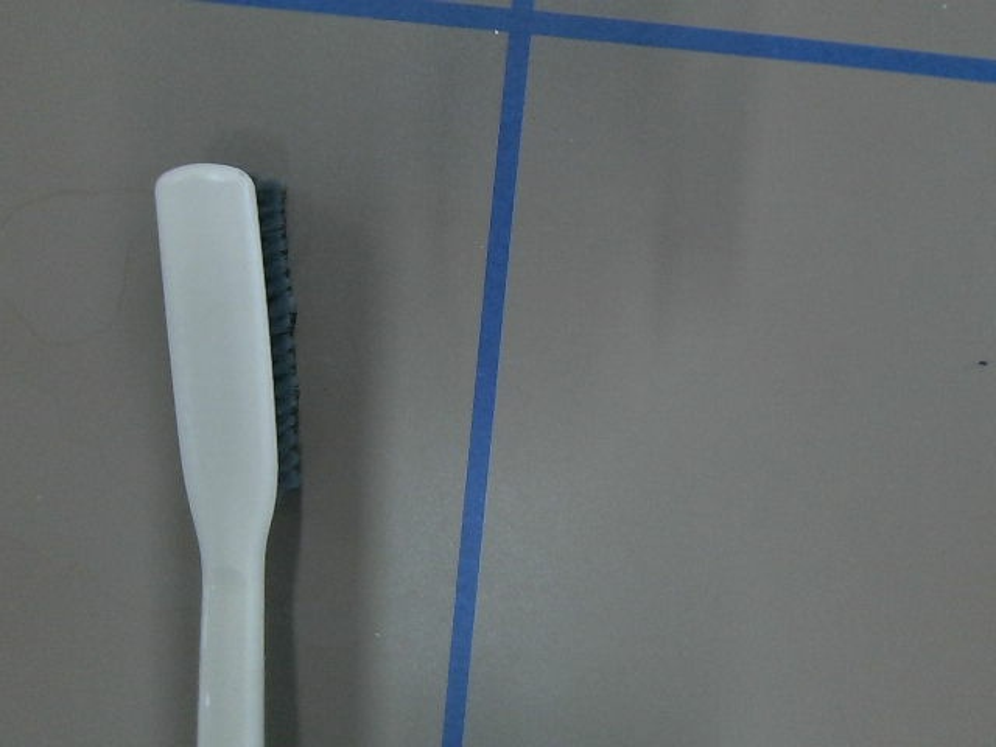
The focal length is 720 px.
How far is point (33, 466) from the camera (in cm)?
33.6
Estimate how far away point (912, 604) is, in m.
0.35
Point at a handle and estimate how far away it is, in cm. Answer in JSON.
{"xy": [229, 701], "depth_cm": 27.9}
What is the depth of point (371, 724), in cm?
35.1
